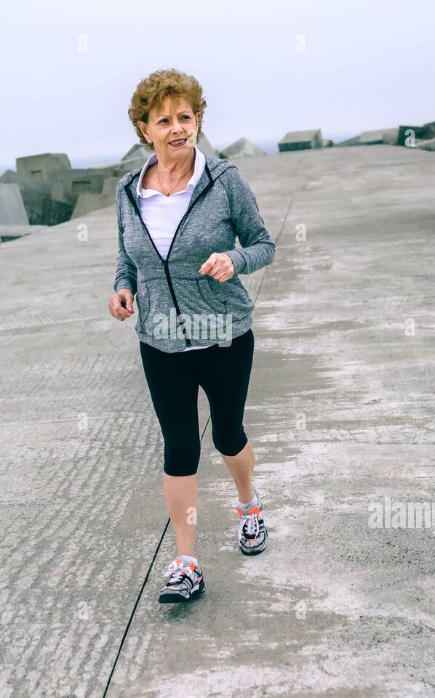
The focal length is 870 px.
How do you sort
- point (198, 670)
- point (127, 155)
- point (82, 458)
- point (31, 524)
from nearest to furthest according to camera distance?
point (198, 670) < point (31, 524) < point (82, 458) < point (127, 155)

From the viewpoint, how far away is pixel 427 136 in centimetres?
3400

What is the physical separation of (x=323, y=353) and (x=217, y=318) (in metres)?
2.89

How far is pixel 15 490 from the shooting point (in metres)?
3.98

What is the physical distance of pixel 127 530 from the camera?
3.46 metres

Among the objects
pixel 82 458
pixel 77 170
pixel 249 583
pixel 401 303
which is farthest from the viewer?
pixel 77 170

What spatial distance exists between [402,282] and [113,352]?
2725mm

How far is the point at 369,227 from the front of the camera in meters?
10.8

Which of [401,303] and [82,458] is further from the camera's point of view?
[401,303]

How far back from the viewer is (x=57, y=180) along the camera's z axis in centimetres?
2356

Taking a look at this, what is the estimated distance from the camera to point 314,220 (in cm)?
1209

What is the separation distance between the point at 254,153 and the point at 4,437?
35.2 metres

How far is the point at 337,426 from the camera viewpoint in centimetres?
438

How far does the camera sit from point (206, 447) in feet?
14.2

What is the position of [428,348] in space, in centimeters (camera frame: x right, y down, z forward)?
(134, 0, 554)

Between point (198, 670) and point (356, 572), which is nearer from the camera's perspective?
point (198, 670)

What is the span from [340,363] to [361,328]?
0.84 metres

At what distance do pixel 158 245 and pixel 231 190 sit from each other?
310mm

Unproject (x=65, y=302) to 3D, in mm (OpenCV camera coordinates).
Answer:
(-1437, -441, 8165)

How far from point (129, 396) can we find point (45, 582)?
2.17 metres

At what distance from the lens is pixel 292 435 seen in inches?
170

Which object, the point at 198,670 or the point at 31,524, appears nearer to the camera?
the point at 198,670

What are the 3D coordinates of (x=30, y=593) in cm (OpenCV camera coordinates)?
(-67, 87, 304)
